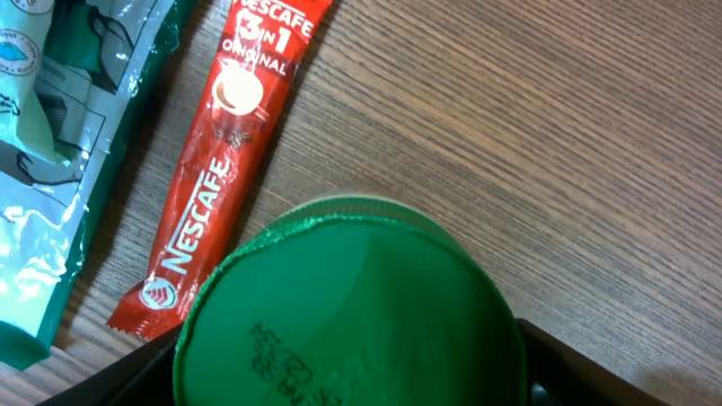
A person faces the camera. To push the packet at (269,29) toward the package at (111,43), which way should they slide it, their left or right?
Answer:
right
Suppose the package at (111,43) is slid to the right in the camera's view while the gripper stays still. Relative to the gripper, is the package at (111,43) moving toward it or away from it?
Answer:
toward it
